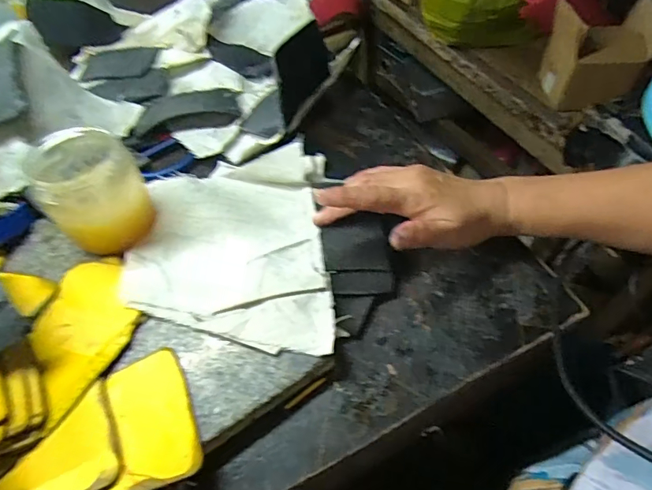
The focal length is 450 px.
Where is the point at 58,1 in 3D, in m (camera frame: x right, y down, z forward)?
(-0.366, -0.333, 0.620)

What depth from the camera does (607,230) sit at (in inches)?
13.46

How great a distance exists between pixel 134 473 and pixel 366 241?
230mm

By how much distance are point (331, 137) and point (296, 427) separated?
0.298 metres

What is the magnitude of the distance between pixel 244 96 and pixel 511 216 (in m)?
0.341

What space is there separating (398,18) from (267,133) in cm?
92.8

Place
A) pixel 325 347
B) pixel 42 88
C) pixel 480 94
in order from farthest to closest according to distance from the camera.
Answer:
pixel 480 94
pixel 42 88
pixel 325 347

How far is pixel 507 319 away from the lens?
34.5cm

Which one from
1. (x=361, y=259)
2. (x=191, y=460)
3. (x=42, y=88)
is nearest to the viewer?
(x=191, y=460)

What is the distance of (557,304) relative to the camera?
0.350 metres

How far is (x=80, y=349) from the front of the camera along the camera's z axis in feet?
1.076

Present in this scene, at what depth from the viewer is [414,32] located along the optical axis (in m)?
1.180

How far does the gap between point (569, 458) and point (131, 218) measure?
0.404m

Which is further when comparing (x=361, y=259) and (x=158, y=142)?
(x=158, y=142)

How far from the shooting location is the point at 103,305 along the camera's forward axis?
34.6 centimetres

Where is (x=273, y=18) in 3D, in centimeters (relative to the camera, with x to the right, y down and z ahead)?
(-7.4, -32.1, 63.7)

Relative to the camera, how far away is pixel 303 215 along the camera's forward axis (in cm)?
40.6

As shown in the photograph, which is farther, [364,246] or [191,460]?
[364,246]

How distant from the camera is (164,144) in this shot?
19.33 inches

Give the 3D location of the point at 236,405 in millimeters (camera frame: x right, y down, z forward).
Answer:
(-60, 108, 303)

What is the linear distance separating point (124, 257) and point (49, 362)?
0.310 feet

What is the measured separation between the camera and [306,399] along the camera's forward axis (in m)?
0.321
